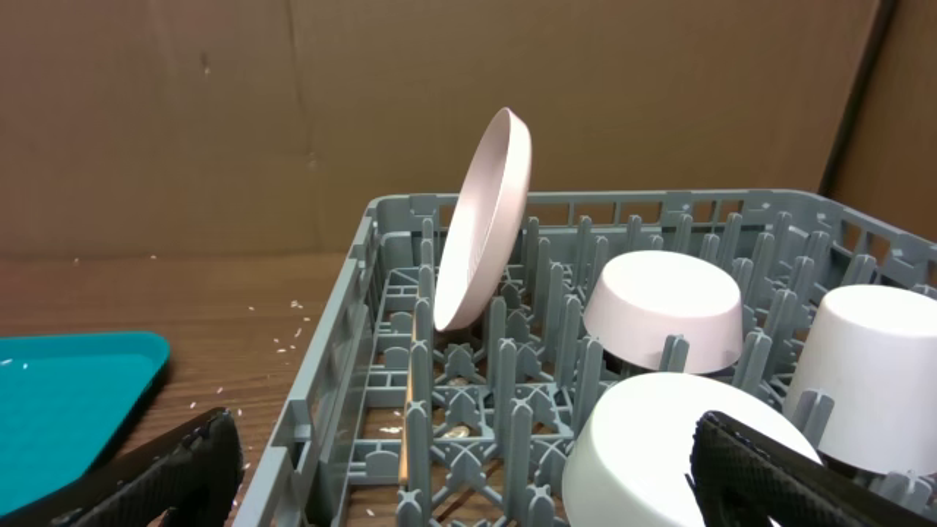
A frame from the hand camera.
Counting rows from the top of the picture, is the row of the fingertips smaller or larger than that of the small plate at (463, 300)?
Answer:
Larger.
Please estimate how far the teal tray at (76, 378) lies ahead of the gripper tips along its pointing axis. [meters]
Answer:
0.241
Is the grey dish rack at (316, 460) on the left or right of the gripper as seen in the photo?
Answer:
left
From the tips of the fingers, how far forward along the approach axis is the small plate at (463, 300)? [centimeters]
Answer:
20.9
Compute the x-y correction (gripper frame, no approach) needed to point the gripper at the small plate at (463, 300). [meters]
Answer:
left: 0.002 and down: 0.086
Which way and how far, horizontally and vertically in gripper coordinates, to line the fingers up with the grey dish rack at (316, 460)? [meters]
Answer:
left: 0.075 and down: 0.119
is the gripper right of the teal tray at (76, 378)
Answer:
Yes.
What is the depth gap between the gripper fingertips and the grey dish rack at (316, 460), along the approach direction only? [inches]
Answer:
4.1
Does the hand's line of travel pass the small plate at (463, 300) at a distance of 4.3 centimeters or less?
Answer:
No.
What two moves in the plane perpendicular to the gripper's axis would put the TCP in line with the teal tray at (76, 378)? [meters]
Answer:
left: 0.324 and down: 0.179
